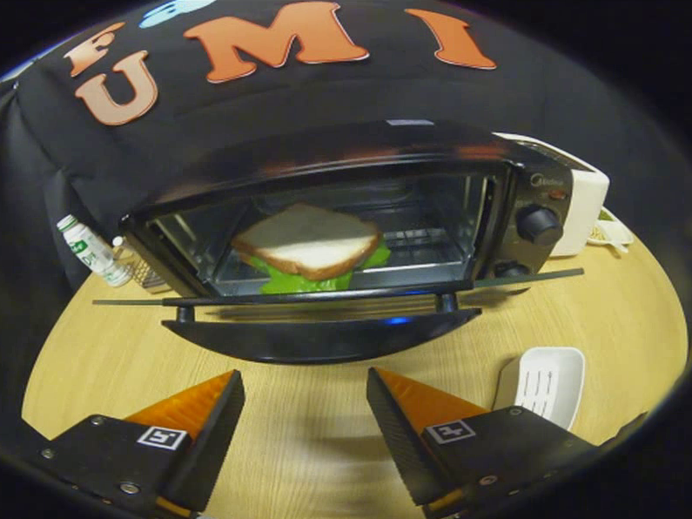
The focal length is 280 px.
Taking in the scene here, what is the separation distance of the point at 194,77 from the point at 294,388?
71.5 centimetres

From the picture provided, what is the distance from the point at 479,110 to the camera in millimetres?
519

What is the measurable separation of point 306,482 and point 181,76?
33.00 inches

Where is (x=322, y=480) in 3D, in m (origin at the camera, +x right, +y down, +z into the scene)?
(-0.010, 0.222, 0.177)

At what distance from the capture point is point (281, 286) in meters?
0.25

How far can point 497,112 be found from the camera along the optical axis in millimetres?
515

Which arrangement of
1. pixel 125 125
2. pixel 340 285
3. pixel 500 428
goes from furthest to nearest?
pixel 125 125
pixel 340 285
pixel 500 428

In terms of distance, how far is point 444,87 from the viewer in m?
0.49

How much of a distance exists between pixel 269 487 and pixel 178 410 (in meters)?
0.19

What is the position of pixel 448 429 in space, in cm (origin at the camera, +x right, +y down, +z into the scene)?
(3.7, 6.2, 7.3)

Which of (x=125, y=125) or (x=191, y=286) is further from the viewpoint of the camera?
(x=125, y=125)

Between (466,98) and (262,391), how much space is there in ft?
2.36

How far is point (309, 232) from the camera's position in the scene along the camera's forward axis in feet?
0.88

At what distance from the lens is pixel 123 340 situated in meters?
0.32

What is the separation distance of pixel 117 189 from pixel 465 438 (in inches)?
40.80

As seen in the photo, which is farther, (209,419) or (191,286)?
(191,286)

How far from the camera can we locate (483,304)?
276mm

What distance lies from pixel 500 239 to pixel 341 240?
0.13 metres

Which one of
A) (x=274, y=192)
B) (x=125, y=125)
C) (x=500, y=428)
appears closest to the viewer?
(x=500, y=428)

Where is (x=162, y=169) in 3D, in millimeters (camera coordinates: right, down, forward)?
(-500, -305, 643)

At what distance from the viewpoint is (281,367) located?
0.872ft

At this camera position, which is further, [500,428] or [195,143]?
[195,143]

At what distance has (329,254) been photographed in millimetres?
242
